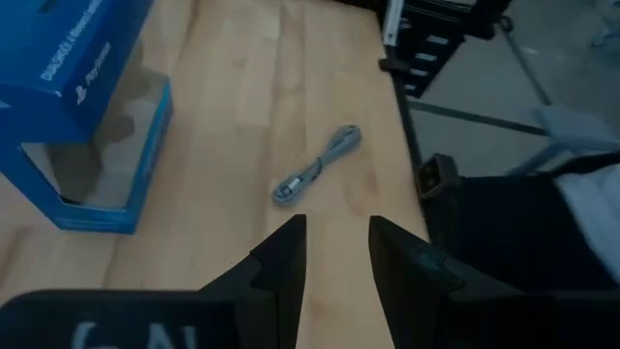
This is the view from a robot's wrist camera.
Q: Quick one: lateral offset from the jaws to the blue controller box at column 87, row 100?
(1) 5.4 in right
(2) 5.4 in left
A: 2
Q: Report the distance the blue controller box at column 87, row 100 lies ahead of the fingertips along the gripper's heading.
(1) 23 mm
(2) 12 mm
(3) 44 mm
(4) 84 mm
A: 4
